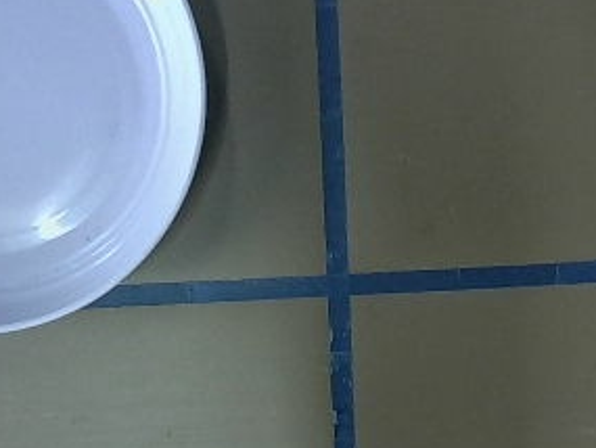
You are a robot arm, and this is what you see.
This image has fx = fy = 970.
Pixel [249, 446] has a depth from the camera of 433 mm.
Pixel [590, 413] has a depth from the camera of 431 mm.
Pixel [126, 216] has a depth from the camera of 415 mm.
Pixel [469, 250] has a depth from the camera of 425 mm.
